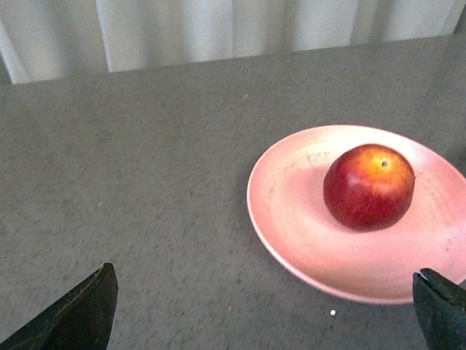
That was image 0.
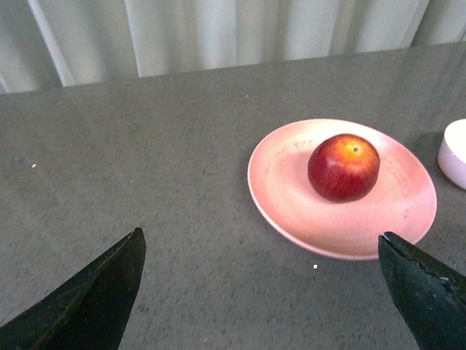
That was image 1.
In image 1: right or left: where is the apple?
Right.
